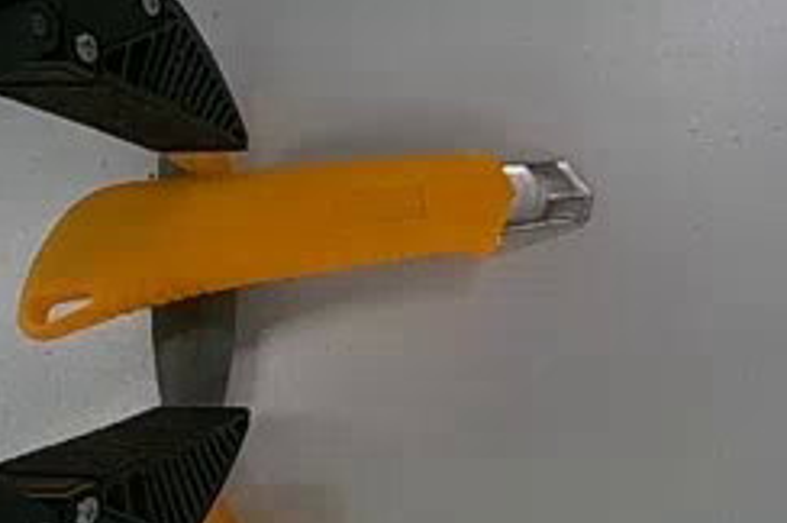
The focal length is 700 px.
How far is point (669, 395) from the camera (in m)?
0.209
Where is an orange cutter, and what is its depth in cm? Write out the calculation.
Location: (317, 221)
Endpoints: (30, 272), (568, 167)
Size in pixels = √((568 - 30)² + (272 - 167)²) = 548 px
Physical size ≈ 14.7 cm
Depth = focal length × physical size / size in pixels = 700 × 14.7 / 548 = 18.8 cm
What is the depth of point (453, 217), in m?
0.190
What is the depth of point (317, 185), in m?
0.183
